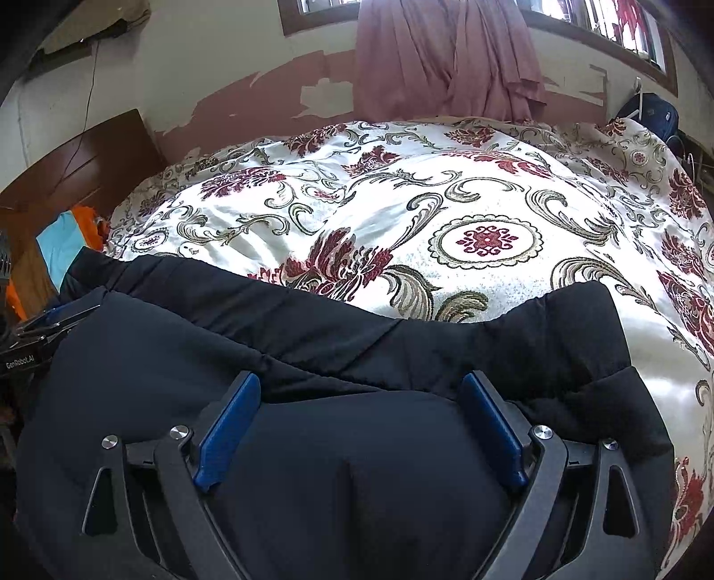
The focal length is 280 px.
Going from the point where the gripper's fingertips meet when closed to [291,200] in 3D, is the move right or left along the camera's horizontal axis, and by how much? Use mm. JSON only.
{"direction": "left", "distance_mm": 96}

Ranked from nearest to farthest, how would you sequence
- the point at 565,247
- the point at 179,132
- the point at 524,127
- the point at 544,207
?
the point at 565,247
the point at 544,207
the point at 524,127
the point at 179,132

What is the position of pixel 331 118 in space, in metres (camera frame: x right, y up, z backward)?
(-0.103, 0.697, -0.874)

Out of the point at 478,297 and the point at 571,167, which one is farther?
the point at 571,167

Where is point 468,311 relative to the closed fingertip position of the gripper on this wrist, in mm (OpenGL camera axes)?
(62, 31, -20)

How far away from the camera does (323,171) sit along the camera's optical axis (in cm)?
47.6

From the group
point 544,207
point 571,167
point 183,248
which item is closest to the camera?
point 544,207

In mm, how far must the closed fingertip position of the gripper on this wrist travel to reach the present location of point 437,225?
139

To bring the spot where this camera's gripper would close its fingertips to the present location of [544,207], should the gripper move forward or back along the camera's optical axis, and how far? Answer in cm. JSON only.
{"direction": "forward", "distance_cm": 5.4}

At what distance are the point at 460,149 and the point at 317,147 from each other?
0.362 meters

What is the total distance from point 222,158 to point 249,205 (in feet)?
2.012

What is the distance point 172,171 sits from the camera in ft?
2.904

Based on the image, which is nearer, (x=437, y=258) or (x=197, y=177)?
(x=437, y=258)

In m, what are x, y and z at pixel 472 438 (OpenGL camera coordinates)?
(0.041, -0.049, -0.085)

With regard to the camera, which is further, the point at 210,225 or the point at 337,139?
the point at 337,139

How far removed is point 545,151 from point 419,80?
48.4 cm

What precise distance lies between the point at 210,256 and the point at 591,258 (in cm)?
37.9

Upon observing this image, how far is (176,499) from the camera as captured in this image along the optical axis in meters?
0.040

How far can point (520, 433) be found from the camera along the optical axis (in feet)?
0.220

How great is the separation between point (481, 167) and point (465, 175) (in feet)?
0.087

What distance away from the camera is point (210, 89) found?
2.638 feet

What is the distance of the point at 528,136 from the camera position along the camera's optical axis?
20.08 inches

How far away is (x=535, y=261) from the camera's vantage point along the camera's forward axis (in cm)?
14.9

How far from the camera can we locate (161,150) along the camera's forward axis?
40.29 inches

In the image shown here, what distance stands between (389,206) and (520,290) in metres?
0.166

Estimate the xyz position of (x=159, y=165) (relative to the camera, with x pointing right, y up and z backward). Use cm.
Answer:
(-103.9, 71.1, -102.3)

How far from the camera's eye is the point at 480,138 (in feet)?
1.807
